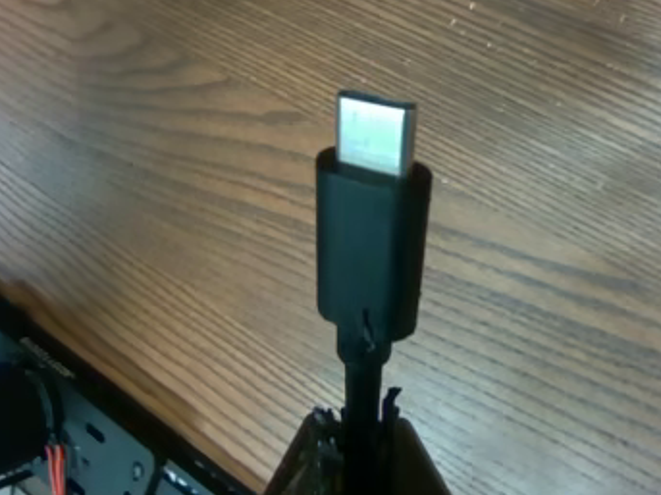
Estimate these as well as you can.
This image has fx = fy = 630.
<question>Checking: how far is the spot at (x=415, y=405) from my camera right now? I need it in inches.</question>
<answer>12.2 in</answer>
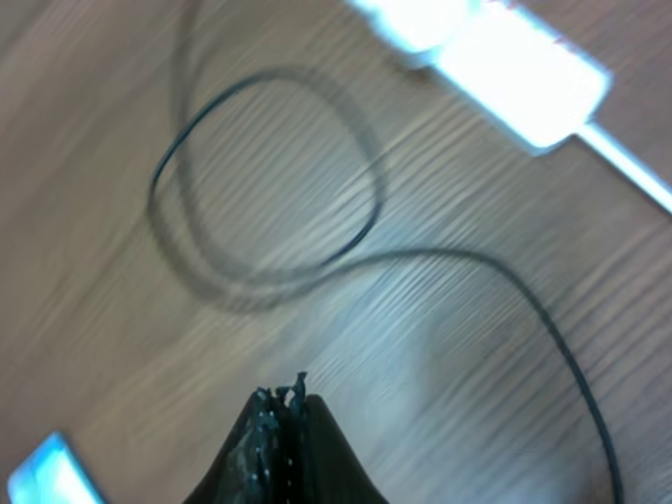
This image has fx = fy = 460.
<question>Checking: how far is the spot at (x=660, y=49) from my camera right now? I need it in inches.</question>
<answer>13.2 in</answer>
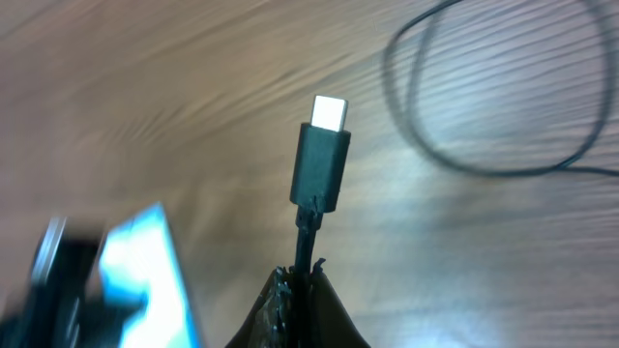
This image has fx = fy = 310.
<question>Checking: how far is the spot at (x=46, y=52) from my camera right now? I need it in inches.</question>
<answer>23.5 in</answer>
